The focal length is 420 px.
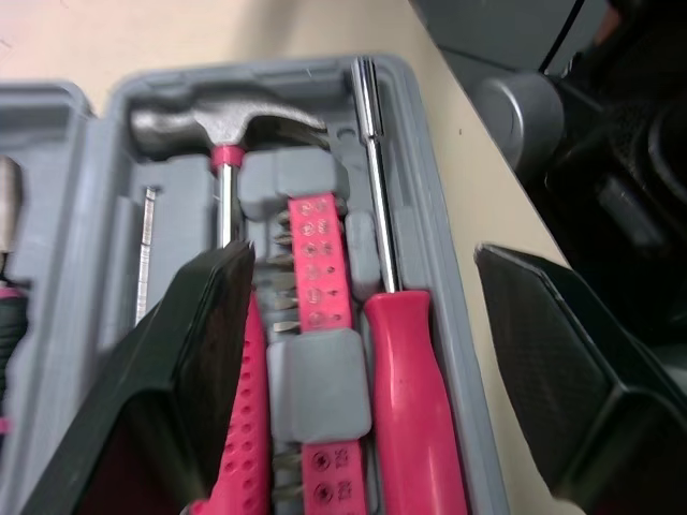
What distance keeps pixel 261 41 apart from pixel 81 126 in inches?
4.32

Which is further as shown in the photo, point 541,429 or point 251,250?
point 251,250

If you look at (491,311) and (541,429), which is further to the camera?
(491,311)

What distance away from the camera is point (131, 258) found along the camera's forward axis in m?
0.13

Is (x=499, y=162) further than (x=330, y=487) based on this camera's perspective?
Yes

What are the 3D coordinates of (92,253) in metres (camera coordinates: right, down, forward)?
(-0.077, -0.001, 0.128)

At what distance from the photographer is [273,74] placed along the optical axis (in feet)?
0.51

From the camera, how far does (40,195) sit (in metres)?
0.14

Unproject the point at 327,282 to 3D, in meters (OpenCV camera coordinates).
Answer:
(-0.005, 0.007, 0.128)

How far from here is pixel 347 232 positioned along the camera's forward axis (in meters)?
0.14

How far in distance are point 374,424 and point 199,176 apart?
0.10 metres

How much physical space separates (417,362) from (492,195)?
0.252 feet

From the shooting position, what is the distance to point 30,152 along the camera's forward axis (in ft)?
0.51

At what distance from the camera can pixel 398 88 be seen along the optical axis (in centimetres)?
15.6

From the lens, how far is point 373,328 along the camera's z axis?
0.405 feet

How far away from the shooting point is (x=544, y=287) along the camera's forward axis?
0.231 ft

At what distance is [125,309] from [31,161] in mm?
73
